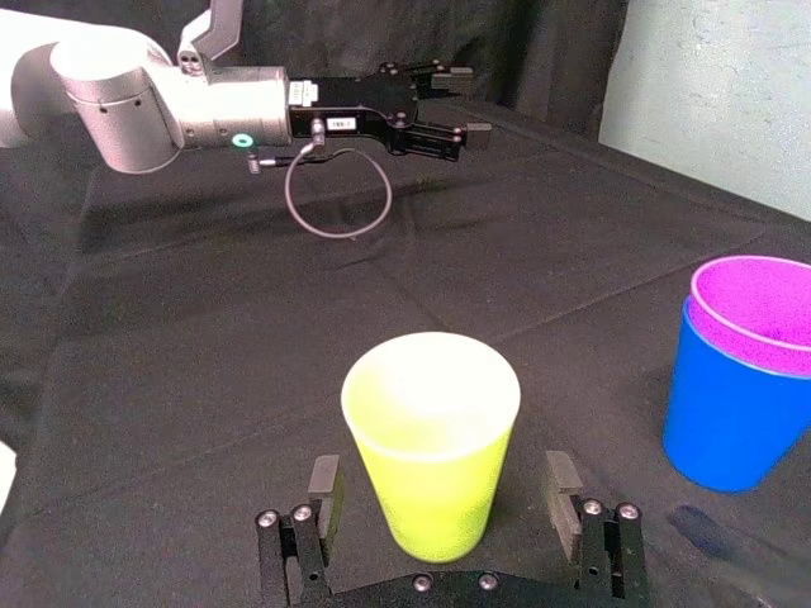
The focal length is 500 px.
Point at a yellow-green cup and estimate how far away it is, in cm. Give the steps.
Position in the image: (431, 437)
Opposite edges: (393, 533), (448, 333)
Size in the image = sqrt((448 - 393)**2 + (533 - 333)**2) = 207 px
True size ~ 8.7 cm
Depth = focal length * true size / size in the image = 500 * 8.7 / 207 = 21.0 cm
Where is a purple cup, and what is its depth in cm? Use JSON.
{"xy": [760, 302], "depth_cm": 22.3}
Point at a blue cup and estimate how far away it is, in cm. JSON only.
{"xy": [720, 424], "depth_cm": 20.4}
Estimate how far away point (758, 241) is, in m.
0.407
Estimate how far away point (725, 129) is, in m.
0.738
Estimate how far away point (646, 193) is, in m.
0.496
